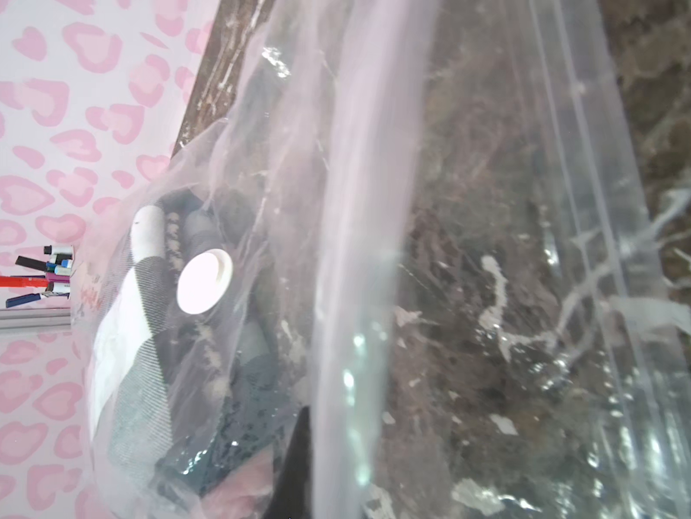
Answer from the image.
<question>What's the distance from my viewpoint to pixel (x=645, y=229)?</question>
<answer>~122 mm.</answer>
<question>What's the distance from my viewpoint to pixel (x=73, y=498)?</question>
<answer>~463 mm.</answer>
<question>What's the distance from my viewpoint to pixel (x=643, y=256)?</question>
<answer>~122 mm.</answer>
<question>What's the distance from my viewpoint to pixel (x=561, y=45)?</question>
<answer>~142 mm.</answer>
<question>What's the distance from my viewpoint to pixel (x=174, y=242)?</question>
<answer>~273 mm.</answer>
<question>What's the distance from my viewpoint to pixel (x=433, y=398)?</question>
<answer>~170 mm.</answer>
